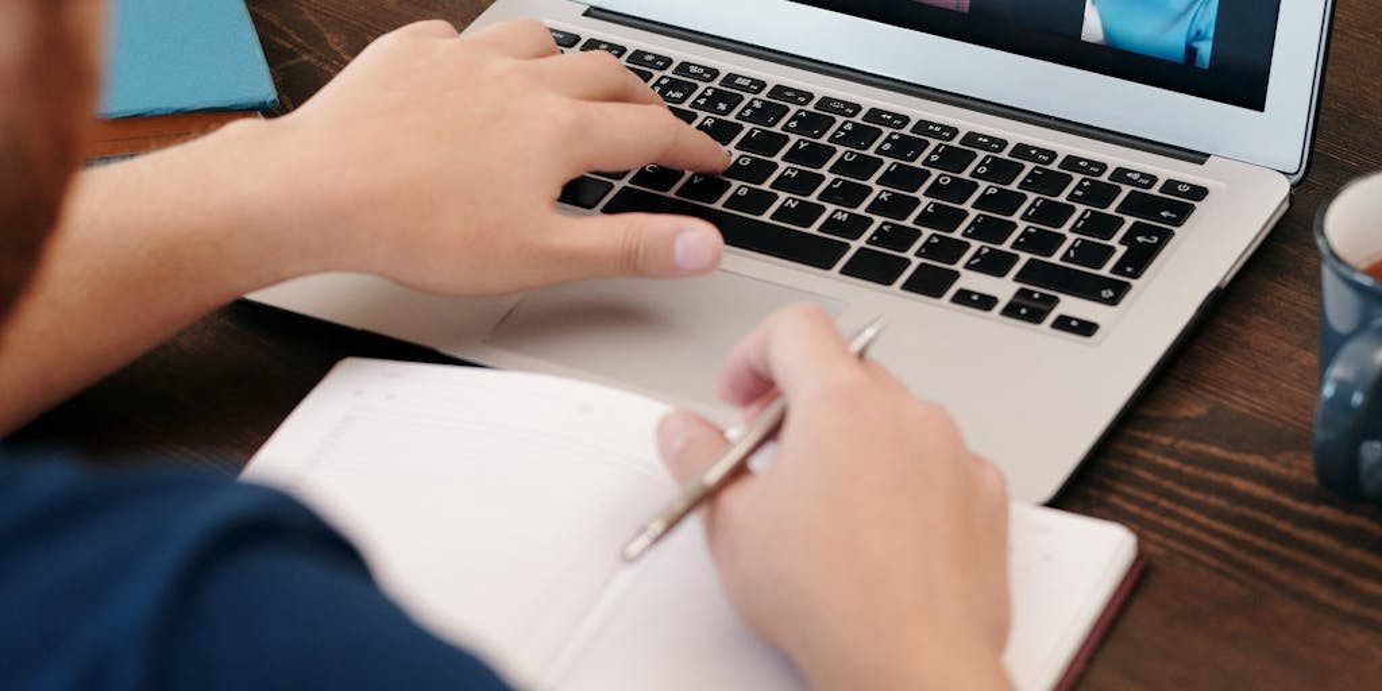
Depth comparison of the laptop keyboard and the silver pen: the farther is the laptop keyboard.
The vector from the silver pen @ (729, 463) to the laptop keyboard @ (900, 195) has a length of 8.7 inches.
